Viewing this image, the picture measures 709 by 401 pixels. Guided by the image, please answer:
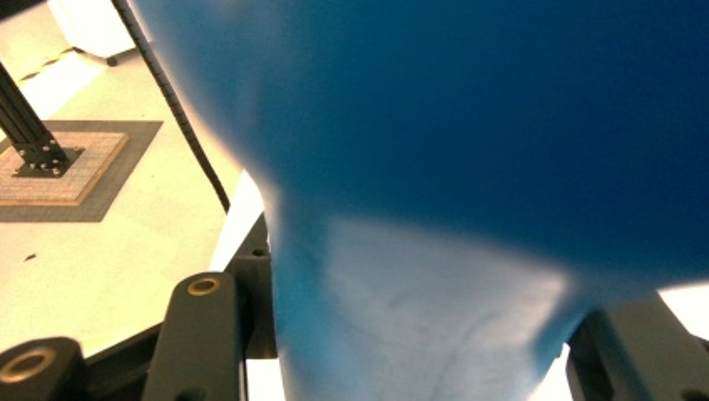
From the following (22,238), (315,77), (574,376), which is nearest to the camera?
(315,77)

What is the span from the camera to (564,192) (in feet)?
0.16

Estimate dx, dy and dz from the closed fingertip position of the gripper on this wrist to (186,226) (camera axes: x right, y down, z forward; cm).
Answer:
(-62.8, 9.2, 122.7)

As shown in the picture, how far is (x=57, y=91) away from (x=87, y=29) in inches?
16.78

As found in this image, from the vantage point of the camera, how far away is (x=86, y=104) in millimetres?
1949

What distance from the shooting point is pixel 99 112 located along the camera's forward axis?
1.90 meters

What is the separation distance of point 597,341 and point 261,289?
0.209 ft

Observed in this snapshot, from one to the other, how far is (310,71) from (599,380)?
0.224ft

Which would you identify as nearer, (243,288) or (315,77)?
(315,77)

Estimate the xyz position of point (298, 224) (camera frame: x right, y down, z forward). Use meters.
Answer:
(-0.009, 0.004, 0.060)

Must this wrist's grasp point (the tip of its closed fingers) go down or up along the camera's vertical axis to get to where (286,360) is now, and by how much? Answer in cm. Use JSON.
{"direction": "down", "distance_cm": 3.0}

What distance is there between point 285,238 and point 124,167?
180.3 cm

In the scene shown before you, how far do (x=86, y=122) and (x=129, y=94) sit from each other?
0.956ft

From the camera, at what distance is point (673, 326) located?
5.8cm

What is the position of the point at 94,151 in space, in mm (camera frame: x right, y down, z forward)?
(-1172, -219, 1628)

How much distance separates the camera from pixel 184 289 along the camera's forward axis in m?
0.07

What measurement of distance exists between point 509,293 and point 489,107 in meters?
0.03

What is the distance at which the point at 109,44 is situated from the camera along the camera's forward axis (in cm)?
220.6

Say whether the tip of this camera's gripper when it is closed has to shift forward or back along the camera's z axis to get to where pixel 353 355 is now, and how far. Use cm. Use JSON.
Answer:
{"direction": "back", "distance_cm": 3.8}

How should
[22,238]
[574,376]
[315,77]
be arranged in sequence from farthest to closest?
[22,238]
[574,376]
[315,77]

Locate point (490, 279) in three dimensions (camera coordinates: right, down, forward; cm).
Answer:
(2.2, 1.3, 5.9)

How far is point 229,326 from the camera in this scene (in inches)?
2.42

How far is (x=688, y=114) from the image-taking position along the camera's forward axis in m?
0.04

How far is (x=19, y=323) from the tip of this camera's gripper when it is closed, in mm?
1448

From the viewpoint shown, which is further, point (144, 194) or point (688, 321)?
point (144, 194)

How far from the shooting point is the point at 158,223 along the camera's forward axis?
4.435 ft

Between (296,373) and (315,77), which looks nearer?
(315,77)
